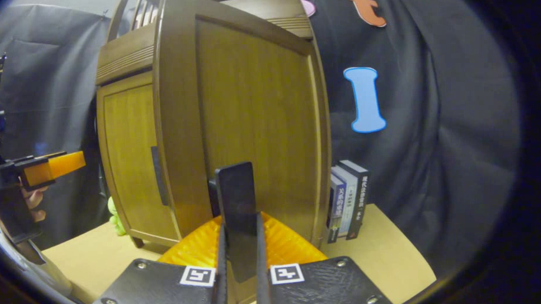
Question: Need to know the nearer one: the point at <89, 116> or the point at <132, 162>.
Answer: the point at <132, 162>

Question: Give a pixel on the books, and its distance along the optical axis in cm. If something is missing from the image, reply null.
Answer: <348, 198>, 49.9 centimeters

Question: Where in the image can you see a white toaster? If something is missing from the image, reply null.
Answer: null

